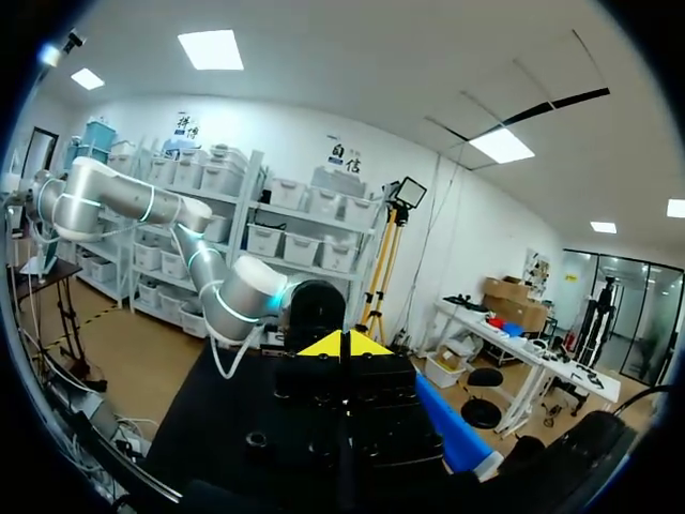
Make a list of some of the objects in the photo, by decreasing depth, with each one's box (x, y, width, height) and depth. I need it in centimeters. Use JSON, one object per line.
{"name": "cardboard box", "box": [483, 277, 47, 24], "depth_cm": 277.1}
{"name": "white plastic storage bin", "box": [345, 197, 34, 31], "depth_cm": 192.1}
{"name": "white plastic storage bin", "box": [425, 353, 40, 36], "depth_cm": 187.9}
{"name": "white plastic storage bin", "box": [309, 187, 33, 33], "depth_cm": 187.4}
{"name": "white plastic storage bin", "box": [321, 242, 35, 31], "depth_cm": 186.1}
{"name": "white plastic storage bin", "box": [284, 232, 37, 34], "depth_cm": 177.0}
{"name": "white plastic storage bin", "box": [270, 178, 36, 32], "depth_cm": 176.7}
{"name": "white plastic storage bin", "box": [247, 224, 36, 33], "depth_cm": 172.2}
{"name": "white plastic storage bin", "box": [204, 215, 28, 28], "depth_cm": 171.3}
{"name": "white plastic storage bin", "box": [201, 160, 43, 36], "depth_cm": 163.3}
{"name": "white plastic storage bin", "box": [161, 250, 26, 28], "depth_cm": 161.9}
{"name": "white plastic storage bin", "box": [173, 162, 29, 28], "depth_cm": 156.6}
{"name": "white plastic storage bin", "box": [180, 301, 28, 37], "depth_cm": 156.1}
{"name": "black stool", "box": [460, 368, 43, 61], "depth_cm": 101.7}

